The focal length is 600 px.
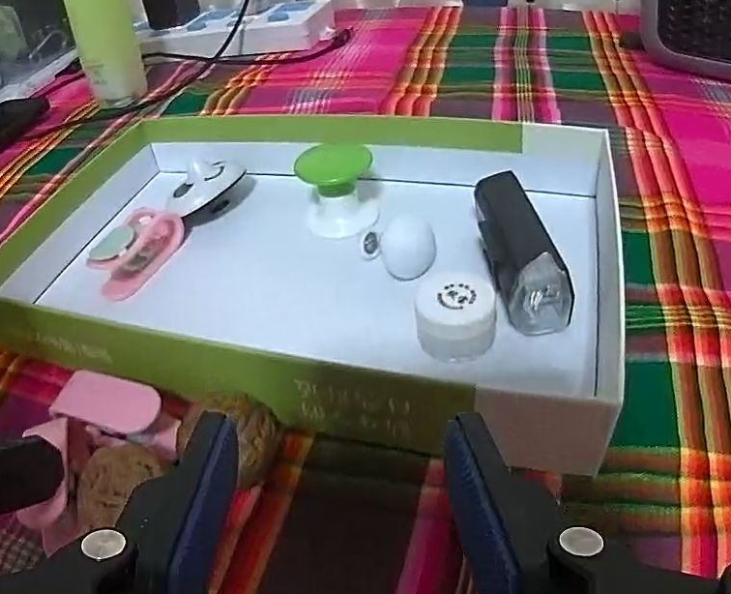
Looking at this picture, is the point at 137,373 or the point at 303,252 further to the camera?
the point at 303,252

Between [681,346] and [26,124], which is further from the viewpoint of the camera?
[26,124]

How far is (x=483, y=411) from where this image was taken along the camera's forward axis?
14.9 centimetres

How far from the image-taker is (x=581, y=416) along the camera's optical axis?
0.14m

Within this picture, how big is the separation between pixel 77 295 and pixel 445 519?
18.5 centimetres

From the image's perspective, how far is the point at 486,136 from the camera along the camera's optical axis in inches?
9.85

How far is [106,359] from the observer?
7.55 inches

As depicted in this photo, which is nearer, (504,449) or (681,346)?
(504,449)

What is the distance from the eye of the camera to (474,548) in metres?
0.09

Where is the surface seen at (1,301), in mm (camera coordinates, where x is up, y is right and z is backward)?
(-2, -136, -194)

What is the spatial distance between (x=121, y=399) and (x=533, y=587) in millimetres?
140

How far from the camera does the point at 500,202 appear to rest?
0.21 metres

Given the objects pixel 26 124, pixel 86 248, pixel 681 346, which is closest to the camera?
pixel 681 346

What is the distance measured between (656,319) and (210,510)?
0.17 meters

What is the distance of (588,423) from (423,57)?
13.43 inches

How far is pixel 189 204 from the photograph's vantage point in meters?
0.26

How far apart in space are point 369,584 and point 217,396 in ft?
0.23

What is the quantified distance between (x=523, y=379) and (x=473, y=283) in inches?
1.40

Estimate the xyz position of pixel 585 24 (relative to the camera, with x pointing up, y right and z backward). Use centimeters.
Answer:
(23.2, 19.2, -45.0)

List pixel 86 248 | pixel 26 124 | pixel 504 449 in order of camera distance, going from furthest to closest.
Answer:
pixel 26 124, pixel 86 248, pixel 504 449

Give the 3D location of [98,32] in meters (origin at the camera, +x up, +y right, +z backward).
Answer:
(0.198, -0.198, -0.381)

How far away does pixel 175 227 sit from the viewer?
25.5 centimetres

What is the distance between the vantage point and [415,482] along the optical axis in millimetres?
164
